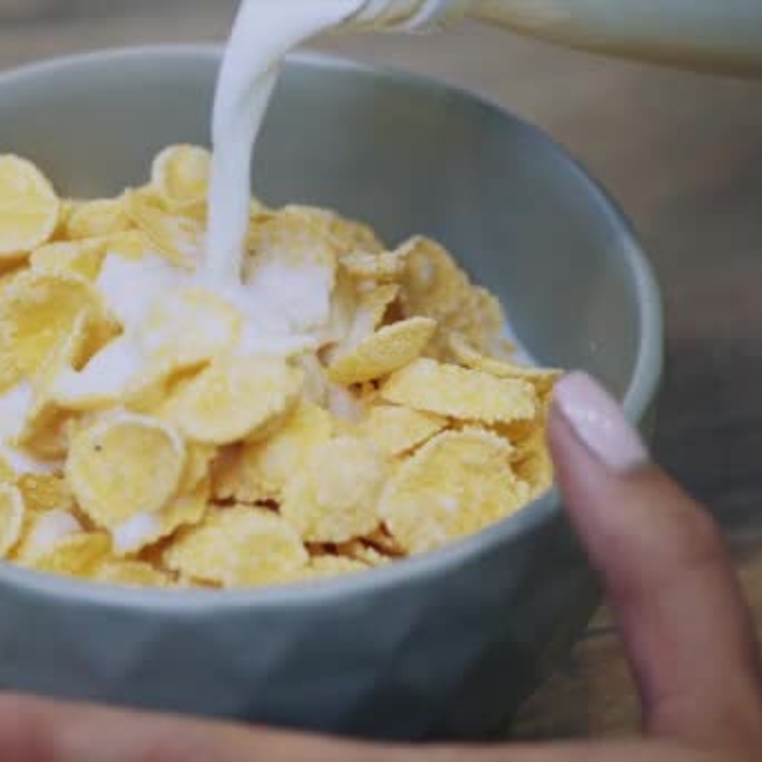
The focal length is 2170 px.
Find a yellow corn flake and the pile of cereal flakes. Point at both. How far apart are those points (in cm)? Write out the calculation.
Yellow corn flake: at (451, 489), depth ≈ 32.9 cm
Pile of cereal flakes: at (190, 399), depth ≈ 33.3 cm
Offset across the image ≈ 4.2 cm
Depth offset = 33.3 − 32.9 = 0.4 cm
Straight-line distance = √(offset across the image² + depth offset²) = √(4.2² + 0.4²) = 4.2 cm
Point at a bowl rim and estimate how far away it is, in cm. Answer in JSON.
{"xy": [116, 593], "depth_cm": 29.0}
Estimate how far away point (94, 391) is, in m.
0.344
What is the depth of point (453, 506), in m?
0.325
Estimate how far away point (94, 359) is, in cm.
35.3
